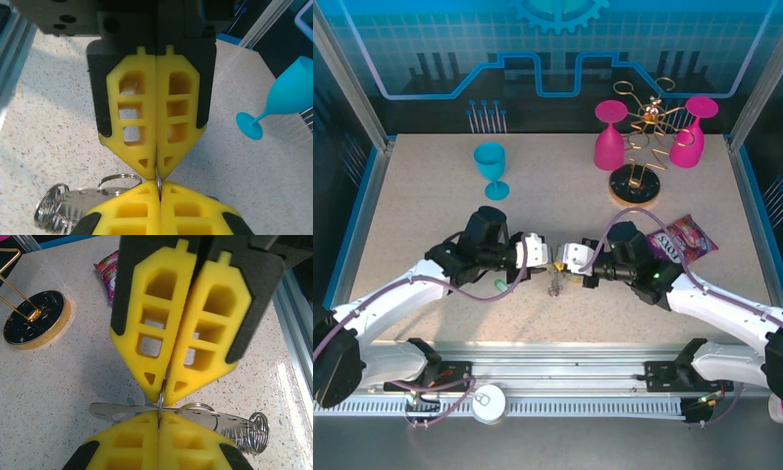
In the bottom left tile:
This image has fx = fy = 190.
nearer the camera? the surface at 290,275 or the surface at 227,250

the surface at 227,250

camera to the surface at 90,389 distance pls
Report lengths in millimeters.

310mm

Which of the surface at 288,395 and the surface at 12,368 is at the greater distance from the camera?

the surface at 12,368

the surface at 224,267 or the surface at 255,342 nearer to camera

the surface at 224,267

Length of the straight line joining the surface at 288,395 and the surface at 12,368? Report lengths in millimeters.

480mm

